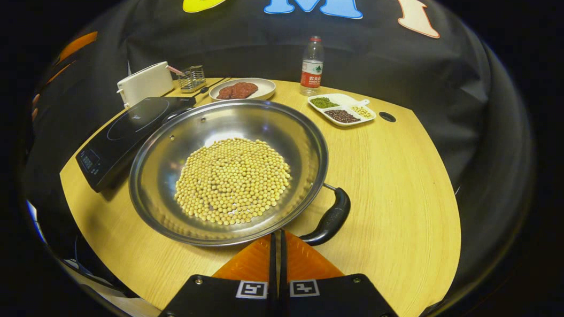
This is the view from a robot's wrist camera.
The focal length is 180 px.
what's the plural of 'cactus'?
cacti or cactuses

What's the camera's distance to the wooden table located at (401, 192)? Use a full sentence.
The camera is 23.7 centimeters from the wooden table located at (401, 192).

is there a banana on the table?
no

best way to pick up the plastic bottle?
grip the body gently, keep it upright

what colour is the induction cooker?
The induction cooker is black.

